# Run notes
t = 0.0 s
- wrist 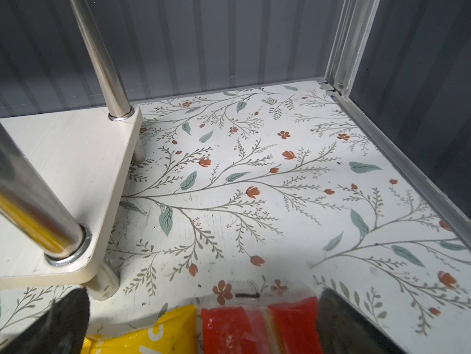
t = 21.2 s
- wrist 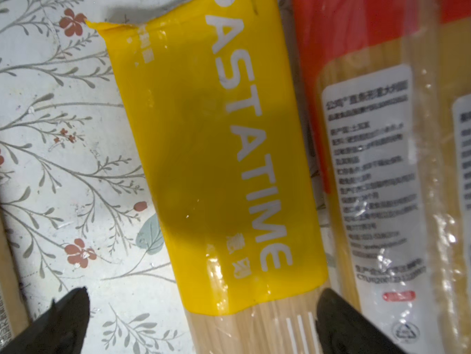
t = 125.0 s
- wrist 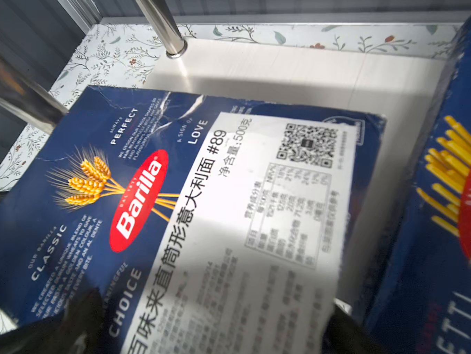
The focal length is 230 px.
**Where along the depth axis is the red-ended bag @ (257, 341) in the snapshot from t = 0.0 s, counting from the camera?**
15.2 cm.

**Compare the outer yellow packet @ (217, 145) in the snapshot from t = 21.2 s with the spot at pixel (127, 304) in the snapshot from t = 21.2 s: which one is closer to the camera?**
The outer yellow packet @ (217, 145) in the snapshot from t = 21.2 s.

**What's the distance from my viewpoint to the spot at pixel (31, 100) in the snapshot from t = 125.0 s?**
15.6 cm.

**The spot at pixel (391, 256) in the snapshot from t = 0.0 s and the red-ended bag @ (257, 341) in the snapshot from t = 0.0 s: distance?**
14.0 cm.

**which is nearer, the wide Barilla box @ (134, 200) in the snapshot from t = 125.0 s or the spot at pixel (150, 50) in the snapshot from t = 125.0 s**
The wide Barilla box @ (134, 200) in the snapshot from t = 125.0 s.

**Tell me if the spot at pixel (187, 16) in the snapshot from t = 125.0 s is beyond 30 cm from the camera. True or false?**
True.

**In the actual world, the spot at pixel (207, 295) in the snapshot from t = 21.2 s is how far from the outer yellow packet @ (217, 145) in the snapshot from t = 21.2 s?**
7.2 cm.

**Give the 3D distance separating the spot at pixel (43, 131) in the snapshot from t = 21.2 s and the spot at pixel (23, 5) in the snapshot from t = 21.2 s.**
6.5 cm.

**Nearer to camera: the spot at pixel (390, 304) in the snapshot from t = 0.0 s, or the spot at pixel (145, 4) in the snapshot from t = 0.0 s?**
The spot at pixel (390, 304) in the snapshot from t = 0.0 s.

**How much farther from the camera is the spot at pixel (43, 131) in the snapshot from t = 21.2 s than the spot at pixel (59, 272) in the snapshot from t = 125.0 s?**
2.0 cm.

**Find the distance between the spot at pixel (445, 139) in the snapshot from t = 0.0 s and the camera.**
29.7 cm.

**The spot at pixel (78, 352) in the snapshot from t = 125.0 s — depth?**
7.0 cm.

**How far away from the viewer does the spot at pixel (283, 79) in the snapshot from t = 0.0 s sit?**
47.4 cm.

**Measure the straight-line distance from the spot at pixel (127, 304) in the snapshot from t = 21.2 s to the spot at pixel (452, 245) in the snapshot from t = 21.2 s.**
17.5 cm.

